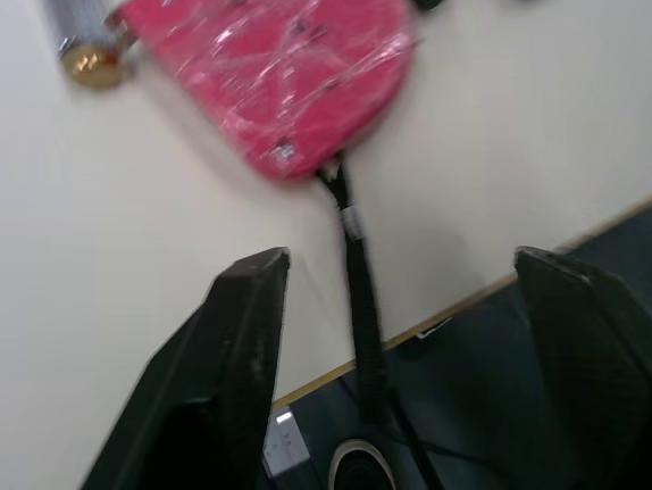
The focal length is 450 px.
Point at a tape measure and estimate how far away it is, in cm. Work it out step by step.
Pixel: (92, 49)
Opposite edges: (49, 21), (103, 4)
Apparent size = sqrt((103 - 49)**2 + (21 - 4)**2) = 57 px
Physical size ~ 1.4 cm
Distance = focal length * physical size / apparent size = 450 * 1.4 / 57 = 11.1 cm
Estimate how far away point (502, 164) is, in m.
0.12
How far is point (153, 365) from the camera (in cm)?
6.5
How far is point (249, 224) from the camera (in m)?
0.11
